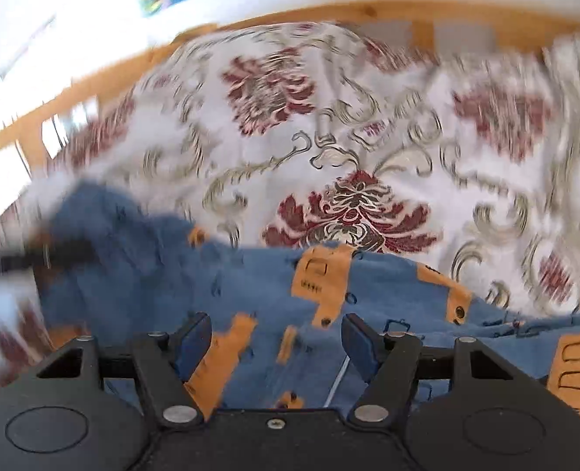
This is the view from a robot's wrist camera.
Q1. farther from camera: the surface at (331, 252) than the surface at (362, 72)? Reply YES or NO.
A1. NO

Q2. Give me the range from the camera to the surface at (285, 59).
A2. ~49.9 centimetres

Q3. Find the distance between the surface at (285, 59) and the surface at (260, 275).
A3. ~41.1 centimetres

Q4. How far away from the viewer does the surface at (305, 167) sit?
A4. ~39.3 centimetres

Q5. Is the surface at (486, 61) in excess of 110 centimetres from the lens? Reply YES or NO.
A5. NO

